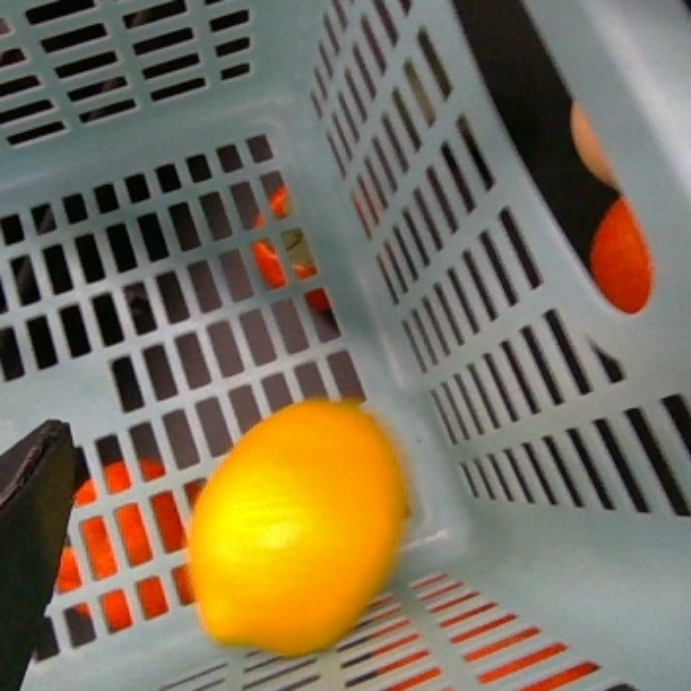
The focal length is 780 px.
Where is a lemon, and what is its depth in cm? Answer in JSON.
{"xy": [297, 529], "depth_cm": 23.4}
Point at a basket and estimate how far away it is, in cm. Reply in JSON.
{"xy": [89, 91], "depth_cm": 30.6}
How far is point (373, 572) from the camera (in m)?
0.241
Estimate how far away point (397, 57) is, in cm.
22.8
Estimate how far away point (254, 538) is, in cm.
23.4
